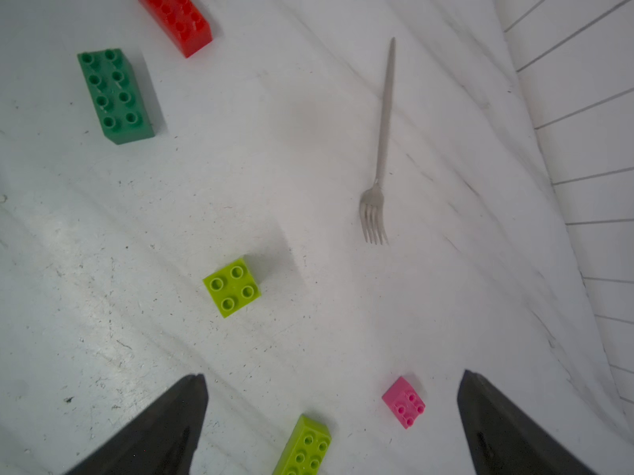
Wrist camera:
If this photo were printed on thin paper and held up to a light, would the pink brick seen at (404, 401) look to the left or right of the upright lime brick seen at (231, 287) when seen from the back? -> left
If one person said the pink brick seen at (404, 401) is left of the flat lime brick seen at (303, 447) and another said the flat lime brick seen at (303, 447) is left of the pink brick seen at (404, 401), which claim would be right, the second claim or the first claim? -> the second claim
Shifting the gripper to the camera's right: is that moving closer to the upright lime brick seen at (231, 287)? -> no
